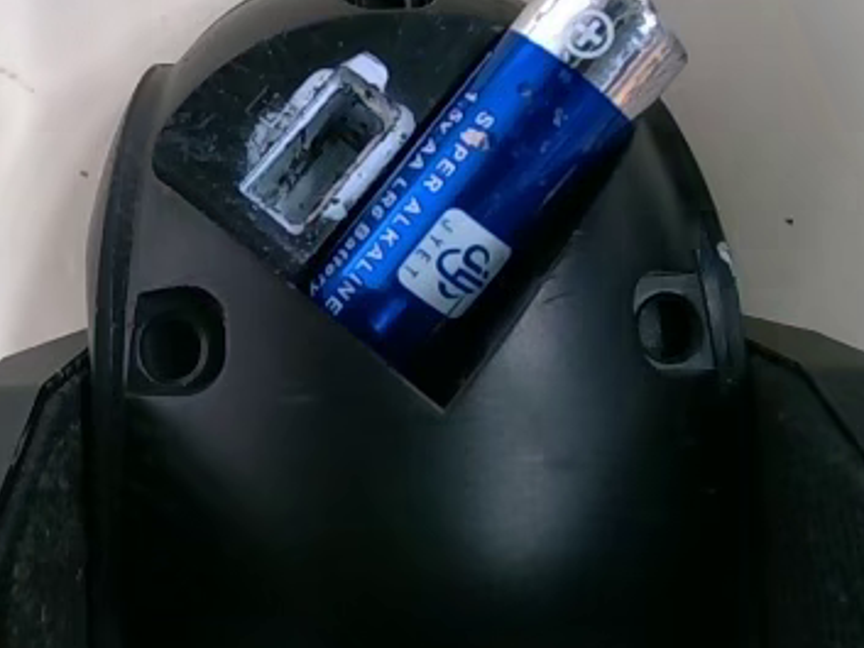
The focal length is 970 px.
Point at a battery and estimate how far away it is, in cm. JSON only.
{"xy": [549, 101], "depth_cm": 7.8}
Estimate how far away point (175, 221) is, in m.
0.08
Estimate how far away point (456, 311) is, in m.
0.08
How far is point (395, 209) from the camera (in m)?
0.08
